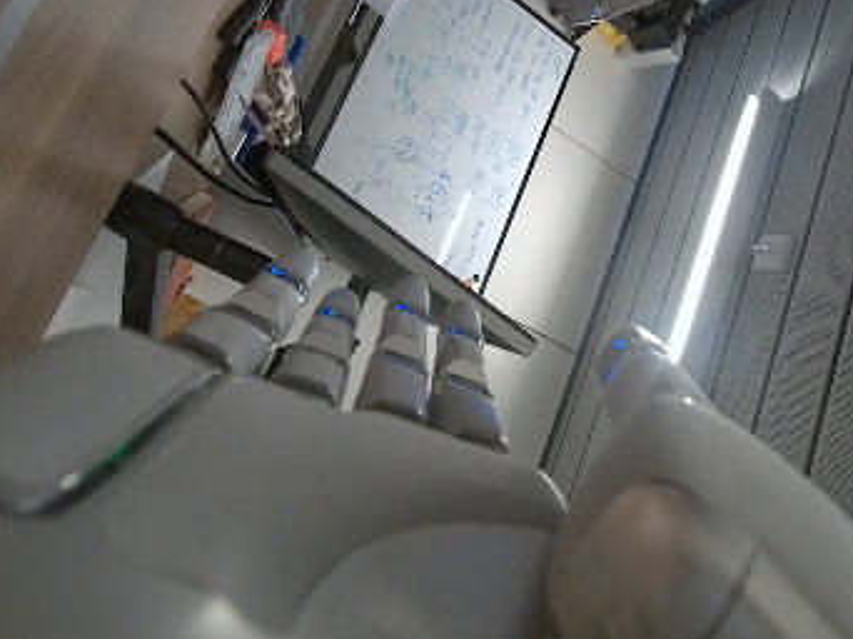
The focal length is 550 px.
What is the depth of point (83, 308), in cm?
56.1
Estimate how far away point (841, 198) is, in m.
1.818
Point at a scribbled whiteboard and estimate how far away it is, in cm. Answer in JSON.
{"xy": [437, 131], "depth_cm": 221.7}
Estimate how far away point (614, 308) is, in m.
2.687
